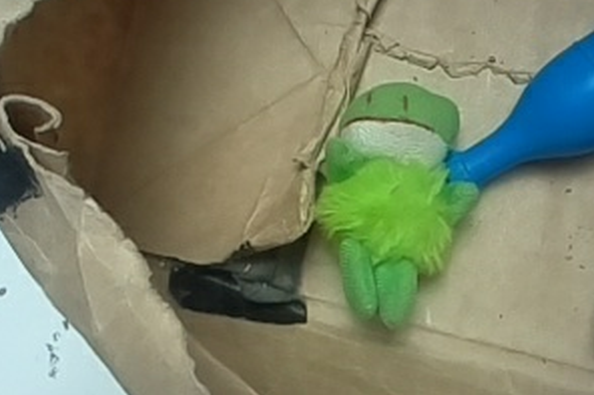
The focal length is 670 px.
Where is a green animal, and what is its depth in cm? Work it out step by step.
Location: (390, 207)
Edge pixels: (343, 290), (440, 96)
Span in pixels = sqrt((440 - 343)**2 + (290 - 96)**2) = 217 px
Real span ~ 6.8 cm
Depth = focal length * real span / span in pixels = 670 * 6.8 / 217 = 21.0 cm
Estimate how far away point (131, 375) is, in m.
0.12
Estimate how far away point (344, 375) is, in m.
0.21
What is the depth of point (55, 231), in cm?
12.7
